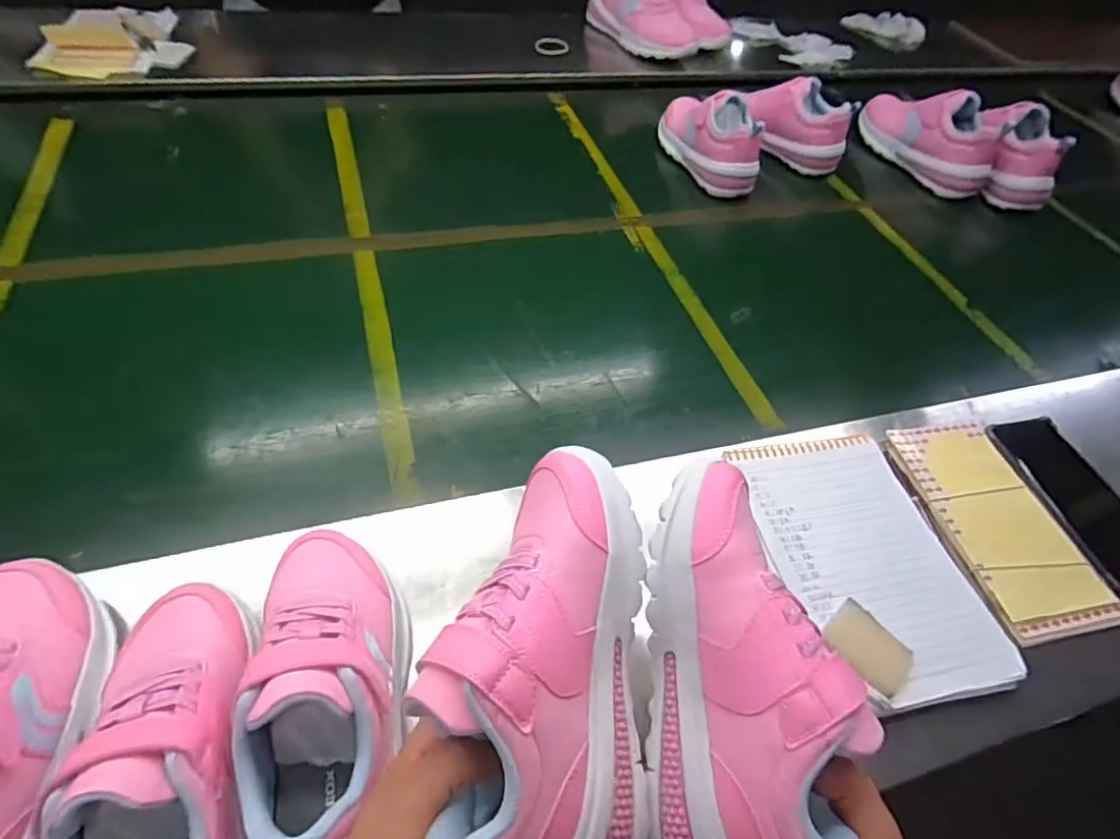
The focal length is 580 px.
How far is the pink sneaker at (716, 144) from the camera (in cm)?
84.8
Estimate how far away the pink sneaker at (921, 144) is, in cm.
90.6
